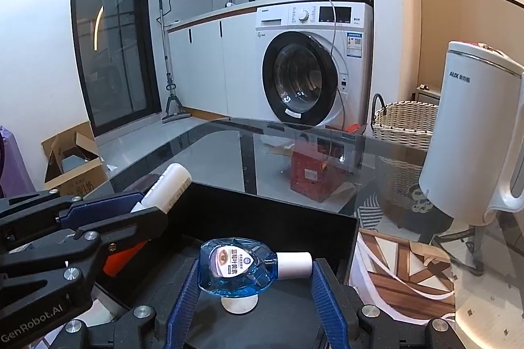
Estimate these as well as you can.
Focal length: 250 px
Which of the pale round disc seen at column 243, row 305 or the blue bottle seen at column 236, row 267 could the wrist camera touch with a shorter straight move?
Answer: the blue bottle
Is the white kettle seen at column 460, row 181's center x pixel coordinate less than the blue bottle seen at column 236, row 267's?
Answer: no
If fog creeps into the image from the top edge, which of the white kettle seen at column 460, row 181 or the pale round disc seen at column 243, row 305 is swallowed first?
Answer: the white kettle
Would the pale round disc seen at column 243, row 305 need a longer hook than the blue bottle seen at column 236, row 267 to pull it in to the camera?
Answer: yes
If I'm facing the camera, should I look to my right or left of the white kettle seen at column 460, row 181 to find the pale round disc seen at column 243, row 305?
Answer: right
